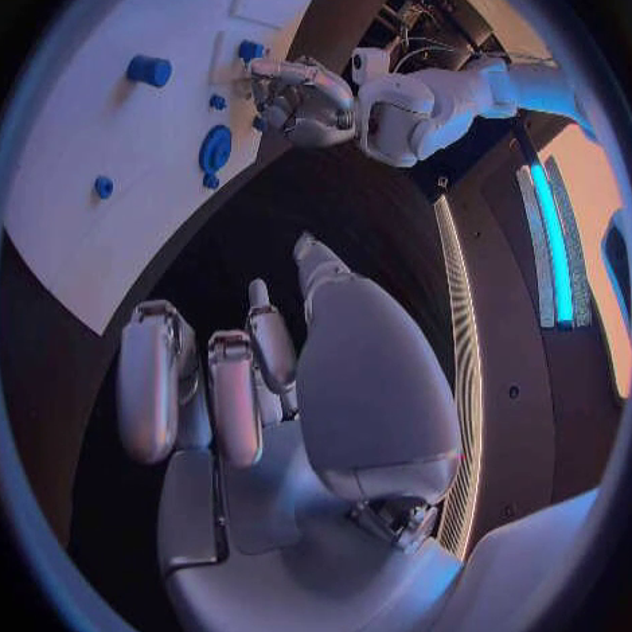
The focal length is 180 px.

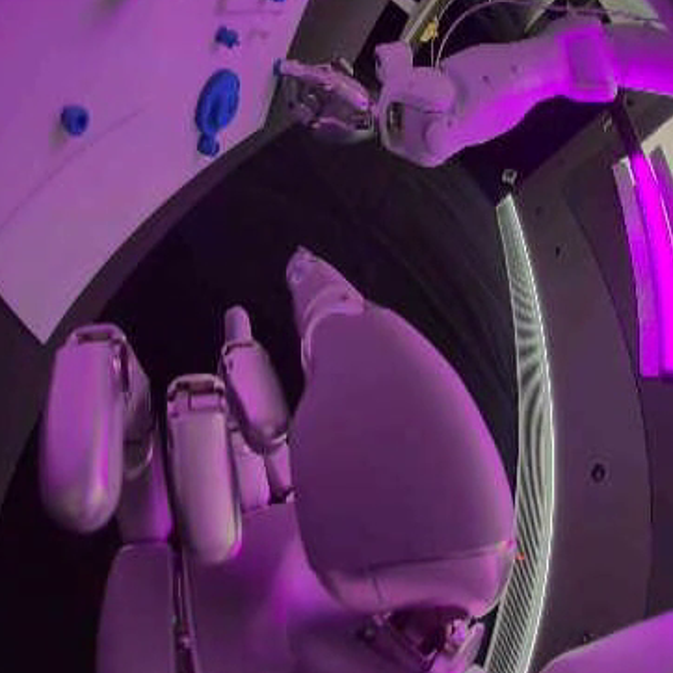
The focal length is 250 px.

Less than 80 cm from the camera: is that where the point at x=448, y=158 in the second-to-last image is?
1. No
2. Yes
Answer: 1. No
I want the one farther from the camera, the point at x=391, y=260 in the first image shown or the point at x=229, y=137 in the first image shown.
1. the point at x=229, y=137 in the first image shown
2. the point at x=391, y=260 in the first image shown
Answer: 2. the point at x=391, y=260 in the first image shown
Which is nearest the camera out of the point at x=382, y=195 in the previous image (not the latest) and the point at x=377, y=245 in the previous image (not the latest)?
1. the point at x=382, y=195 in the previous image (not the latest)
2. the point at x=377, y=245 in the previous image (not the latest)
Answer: 2. the point at x=377, y=245 in the previous image (not the latest)
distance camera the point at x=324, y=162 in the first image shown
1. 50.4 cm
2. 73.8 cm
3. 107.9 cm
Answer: 3. 107.9 cm
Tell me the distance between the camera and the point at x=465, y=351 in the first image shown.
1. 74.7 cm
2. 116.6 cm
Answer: 2. 116.6 cm
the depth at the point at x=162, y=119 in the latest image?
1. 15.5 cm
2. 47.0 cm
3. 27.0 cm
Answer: 1. 15.5 cm
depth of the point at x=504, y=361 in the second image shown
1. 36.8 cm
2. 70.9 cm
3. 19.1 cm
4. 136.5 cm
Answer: 4. 136.5 cm
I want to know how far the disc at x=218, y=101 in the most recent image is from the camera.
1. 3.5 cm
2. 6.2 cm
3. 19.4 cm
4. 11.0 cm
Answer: 3. 19.4 cm
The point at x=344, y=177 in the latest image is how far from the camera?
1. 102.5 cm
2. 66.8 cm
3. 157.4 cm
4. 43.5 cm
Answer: 1. 102.5 cm
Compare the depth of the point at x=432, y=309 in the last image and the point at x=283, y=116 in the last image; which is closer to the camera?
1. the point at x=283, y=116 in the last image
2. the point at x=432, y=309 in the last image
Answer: 1. the point at x=283, y=116 in the last image
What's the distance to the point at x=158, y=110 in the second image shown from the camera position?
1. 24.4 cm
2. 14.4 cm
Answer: 2. 14.4 cm
